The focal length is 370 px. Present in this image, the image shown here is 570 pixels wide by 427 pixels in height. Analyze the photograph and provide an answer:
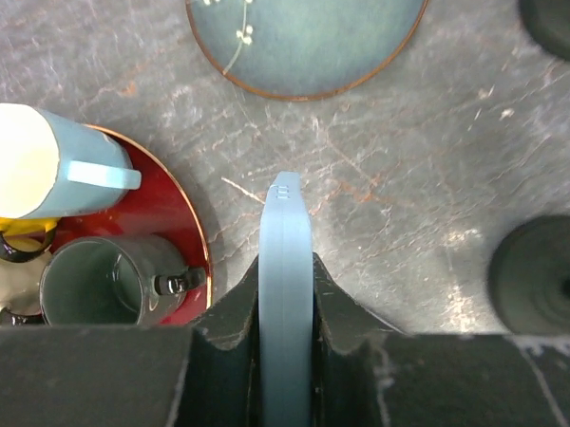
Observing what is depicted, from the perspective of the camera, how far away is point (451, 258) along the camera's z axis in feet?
1.03

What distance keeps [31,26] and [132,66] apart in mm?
129

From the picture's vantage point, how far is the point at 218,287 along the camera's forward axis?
359 mm

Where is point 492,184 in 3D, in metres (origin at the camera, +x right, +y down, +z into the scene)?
(0.175, -0.024, 0.308)

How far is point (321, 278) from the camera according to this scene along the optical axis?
11.3 cm

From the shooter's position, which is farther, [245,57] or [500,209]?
[245,57]

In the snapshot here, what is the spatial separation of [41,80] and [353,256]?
0.37 m

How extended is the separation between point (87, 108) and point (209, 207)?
16.8 cm

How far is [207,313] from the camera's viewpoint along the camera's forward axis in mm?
88

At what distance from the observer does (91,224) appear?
38.2 cm

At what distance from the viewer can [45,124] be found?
10.28 inches

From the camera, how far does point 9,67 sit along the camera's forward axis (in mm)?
405

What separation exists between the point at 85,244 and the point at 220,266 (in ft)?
0.39

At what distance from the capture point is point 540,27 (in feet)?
0.95

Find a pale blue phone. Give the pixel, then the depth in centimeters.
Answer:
(286, 299), 8.5 centimeters

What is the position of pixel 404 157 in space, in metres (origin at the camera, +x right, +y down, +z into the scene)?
(0.104, -0.048, 0.322)

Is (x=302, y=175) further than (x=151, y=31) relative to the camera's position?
No
